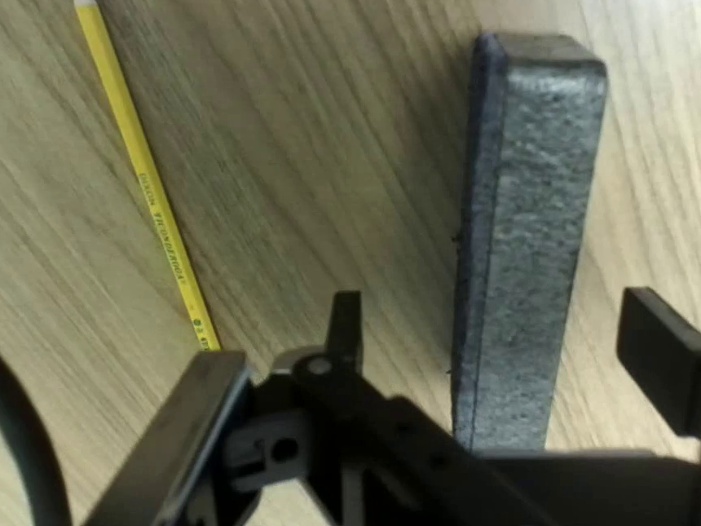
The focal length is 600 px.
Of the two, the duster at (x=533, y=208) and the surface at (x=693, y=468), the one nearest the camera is the surface at (x=693, y=468).
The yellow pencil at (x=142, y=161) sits 218 mm from the camera.
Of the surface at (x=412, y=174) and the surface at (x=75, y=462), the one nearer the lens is the surface at (x=412, y=174).
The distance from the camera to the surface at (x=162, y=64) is 205 mm.
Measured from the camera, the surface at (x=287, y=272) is 235 mm away.
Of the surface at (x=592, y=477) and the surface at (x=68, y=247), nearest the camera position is the surface at (x=592, y=477).
